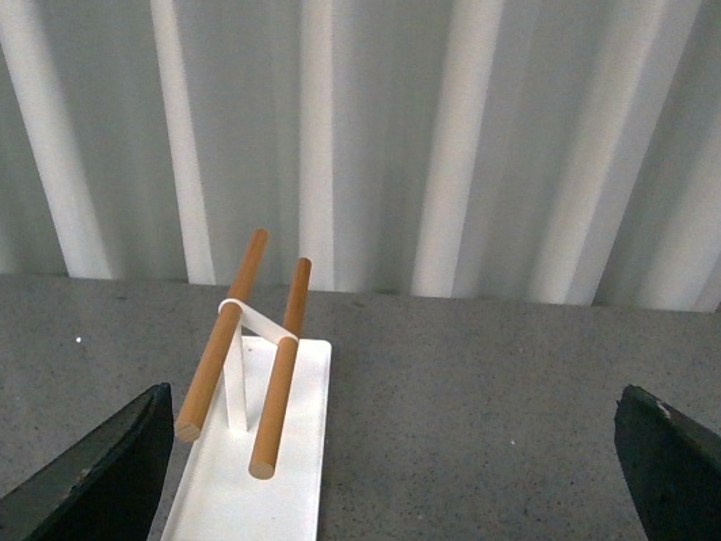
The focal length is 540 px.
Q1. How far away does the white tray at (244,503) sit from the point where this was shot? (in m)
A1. 0.400

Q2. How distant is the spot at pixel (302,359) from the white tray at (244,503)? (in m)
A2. 0.178

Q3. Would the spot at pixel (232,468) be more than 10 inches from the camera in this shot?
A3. Yes

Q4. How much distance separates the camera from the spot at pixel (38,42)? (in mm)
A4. 526

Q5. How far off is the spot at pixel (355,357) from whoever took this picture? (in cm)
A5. 57.0

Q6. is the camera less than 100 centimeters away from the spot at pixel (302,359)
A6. Yes

